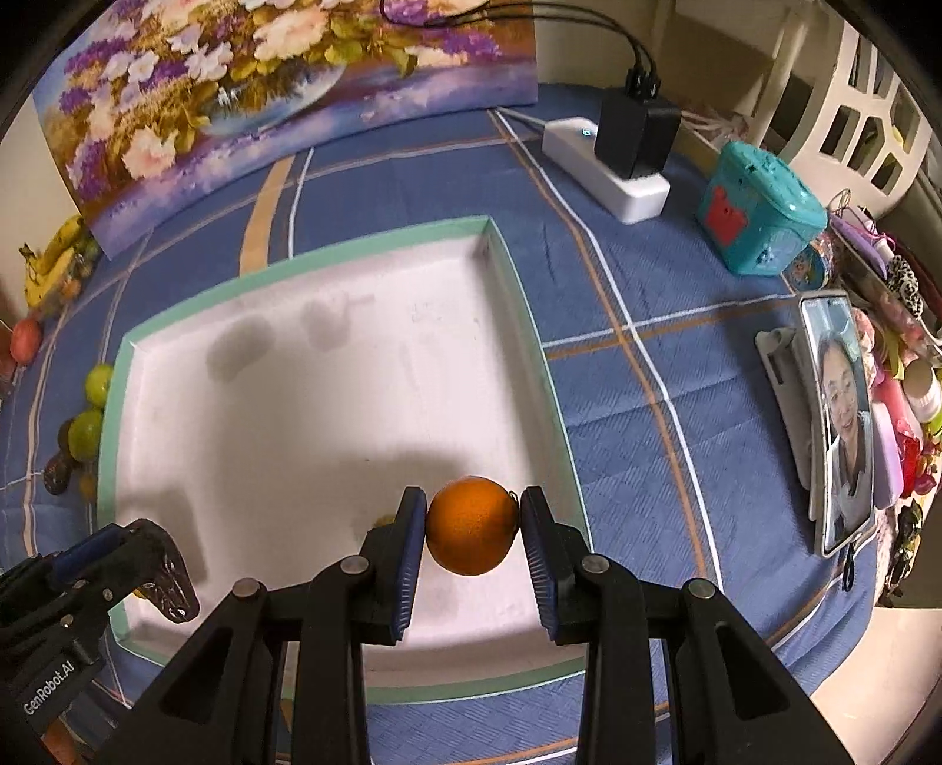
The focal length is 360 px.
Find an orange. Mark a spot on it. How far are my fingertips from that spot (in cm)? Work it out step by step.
Where the fingertips would meet: at (472, 503), depth ~ 12.9 cm
Orange: at (471, 525), depth ~ 11.0 cm
Ahead = object depth - fingertip depth = 11.0 - 12.9 = -1.9 cm
Right of the fingertips ~ 0.0 cm
Down from the fingertips ~ 0.2 cm
Straight-line distance = sqrt(ahead**2 + right**2 + down**2) = sqrt((-1.9)**2 + 0.0**2 + 0.2**2) = 1.9 cm
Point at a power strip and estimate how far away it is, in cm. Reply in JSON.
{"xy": [602, 172], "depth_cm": 20.9}
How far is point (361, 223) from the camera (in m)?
0.22
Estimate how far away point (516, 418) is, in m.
0.17
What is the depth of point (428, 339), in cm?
19.1
